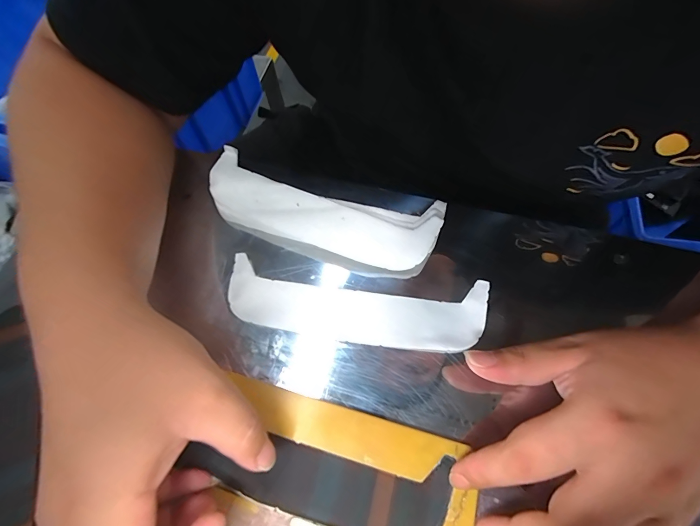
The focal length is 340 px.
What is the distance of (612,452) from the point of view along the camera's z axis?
0.158 metres

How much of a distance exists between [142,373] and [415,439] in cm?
16.3

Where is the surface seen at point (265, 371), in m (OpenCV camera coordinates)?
(-0.060, 0.078, 0.245)

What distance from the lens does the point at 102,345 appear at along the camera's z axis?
150 millimetres

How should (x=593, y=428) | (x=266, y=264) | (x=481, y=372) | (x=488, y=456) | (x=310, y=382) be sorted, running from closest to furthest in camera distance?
(x=593, y=428) < (x=488, y=456) < (x=481, y=372) < (x=310, y=382) < (x=266, y=264)

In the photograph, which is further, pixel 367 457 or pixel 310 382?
pixel 310 382

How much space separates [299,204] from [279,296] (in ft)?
0.253

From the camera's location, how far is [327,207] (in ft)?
0.916

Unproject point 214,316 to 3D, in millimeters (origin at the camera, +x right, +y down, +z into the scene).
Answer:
(-105, 41, 265)

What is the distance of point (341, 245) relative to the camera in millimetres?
272

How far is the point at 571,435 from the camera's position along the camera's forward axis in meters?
0.163

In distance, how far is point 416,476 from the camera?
20.9cm

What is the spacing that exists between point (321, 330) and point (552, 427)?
0.153m

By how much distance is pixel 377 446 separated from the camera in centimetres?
21.8

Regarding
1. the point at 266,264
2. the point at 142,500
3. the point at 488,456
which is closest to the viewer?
the point at 142,500

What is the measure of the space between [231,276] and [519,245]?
0.289 m

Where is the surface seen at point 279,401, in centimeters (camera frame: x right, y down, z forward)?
(-4.7, 9.3, 23.0)

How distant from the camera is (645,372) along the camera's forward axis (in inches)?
6.70

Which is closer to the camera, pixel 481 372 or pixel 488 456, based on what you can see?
pixel 488 456

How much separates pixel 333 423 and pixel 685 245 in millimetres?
581

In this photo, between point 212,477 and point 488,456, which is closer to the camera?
point 488,456

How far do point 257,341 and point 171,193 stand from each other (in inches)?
5.96

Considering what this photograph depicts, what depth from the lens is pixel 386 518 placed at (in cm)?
20.4
